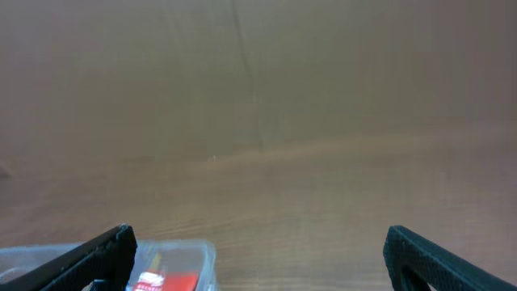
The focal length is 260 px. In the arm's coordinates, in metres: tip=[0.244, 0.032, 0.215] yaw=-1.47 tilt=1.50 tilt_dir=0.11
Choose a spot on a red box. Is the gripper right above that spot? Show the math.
Red box: at (166, 277)
Spot straight below the gripper: below the picture
Error right in the picture ≈ -0.130 m
Error up in the picture ≈ 0.110 m
Picture right, in the arm's axes = (cos(yaw), sin(yaw)) = (cos(-1.47), sin(-1.47)) = (0.101, -0.995)
Picture up, in the arm's axes = (-sin(yaw), cos(yaw)) = (0.995, 0.101)
Move = error right × picture right + error up × picture up = -0.130 × (0.101, -0.995) + 0.110 × (0.995, 0.101) = (0.096, 0.140) m
New position = tip + move = (0.244, 0.032) + (0.096, 0.140) = (0.340, 0.172) m
Length of the move = √(0.096² + 0.140²) = 0.170 m
Lined up (within 0.02 m)? 0.170 ≥ 0.02, so no
